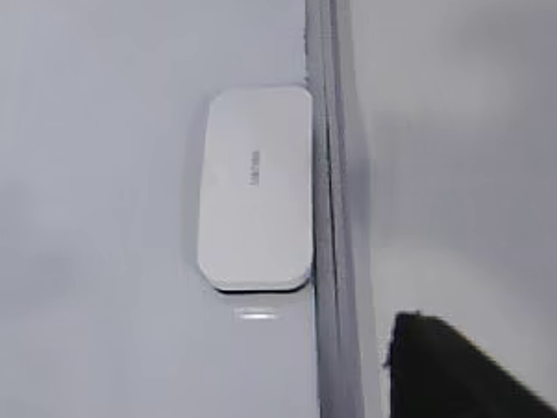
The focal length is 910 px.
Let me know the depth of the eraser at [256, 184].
49.4 centimetres.
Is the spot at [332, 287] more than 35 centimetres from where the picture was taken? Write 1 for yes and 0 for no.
1
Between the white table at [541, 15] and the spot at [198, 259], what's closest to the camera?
The spot at [198, 259].
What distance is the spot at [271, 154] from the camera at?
50.4 centimetres.
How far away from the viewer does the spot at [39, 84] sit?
58.9 centimetres.
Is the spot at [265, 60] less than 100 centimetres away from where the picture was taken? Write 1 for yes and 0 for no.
1
